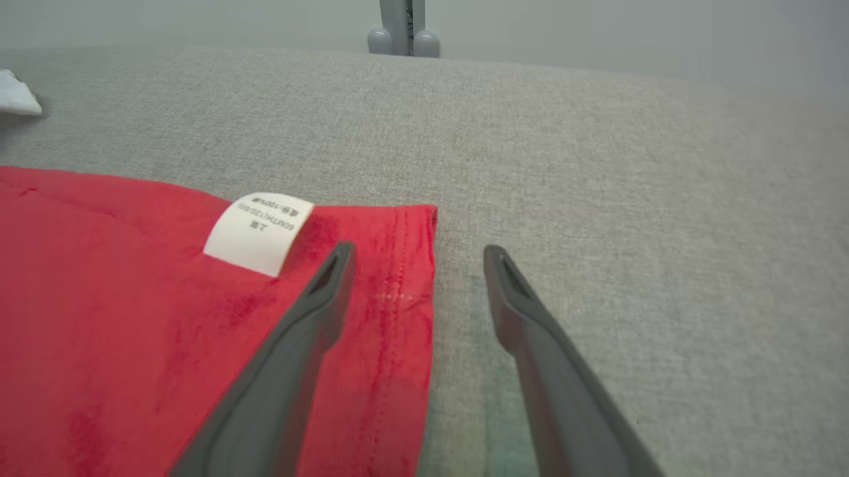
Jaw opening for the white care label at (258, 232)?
2.5 cm
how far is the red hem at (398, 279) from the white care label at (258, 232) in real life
5.0 cm
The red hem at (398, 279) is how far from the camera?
11.6 cm
